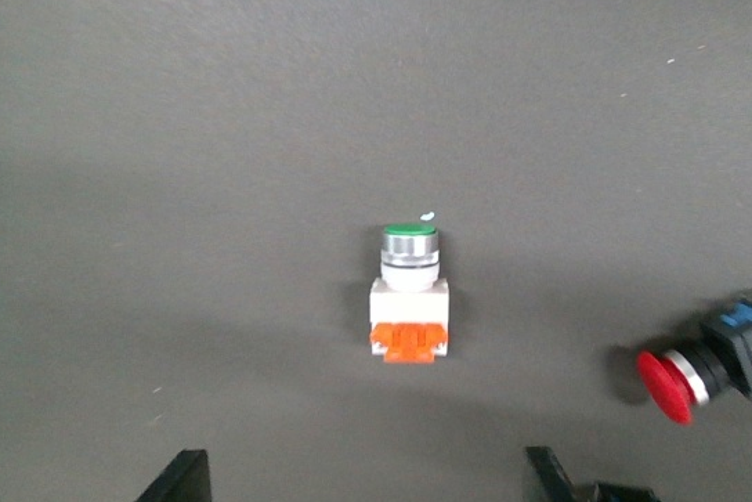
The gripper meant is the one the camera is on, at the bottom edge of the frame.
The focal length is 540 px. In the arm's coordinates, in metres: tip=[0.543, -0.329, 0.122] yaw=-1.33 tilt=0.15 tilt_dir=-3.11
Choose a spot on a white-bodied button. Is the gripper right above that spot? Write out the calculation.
White-bodied button: at (412, 299)
Where the gripper would land: (386, 364)
Error right in the image ≈ 0.013 m
Error up in the image ≈ 0.032 m
Image right, in the arm's axes = (cos(yaw), sin(yaw)) = (cos(-1.33), sin(-1.33)) = (0.238, -0.971)
Image up, in the arm's axes = (-sin(yaw), cos(yaw)) = (0.971, 0.238)
Move = error right × image right + error up × image up = 0.013 × (0.238, -0.971) + 0.032 × (0.971, 0.238) = (0.034, -0.005) m
Goal = tip + move = (0.543, -0.329) + (0.034, -0.005) = (0.577, -0.334) m
Distance to move = √(0.034² + (-0.005)²) = 0.034 m
Lined up (within 0.02 m)? 0.034 ≥ 0.02, so no
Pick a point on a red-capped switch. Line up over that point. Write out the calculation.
Red-capped switch: at (729, 367)
Where the gripper would land: (386, 364)
Error right in the image ≈ 0.166 m
Error up in the image ≈ -0.005 m
Image right, in the arm's axes = (cos(yaw), sin(yaw)) = (cos(-1.33), sin(-1.33)) = (0.238, -0.971)
Image up, in the arm's axes = (-sin(yaw), cos(yaw)) = (0.971, 0.238)
Move = error right × image right + error up × image up = 0.166 × (0.238, -0.971) + (-0.005) × (0.971, 0.238) = (0.035, -0.162) m
Goal = tip + move = (0.543, -0.329) + (0.035, -0.162) = (0.578, -0.491) m
Distance to move = √(0.035² + (-0.162)²) = 0.166 m
Lined up before the move (within 0.02 m)? 0.166 ≥ 0.02, so no
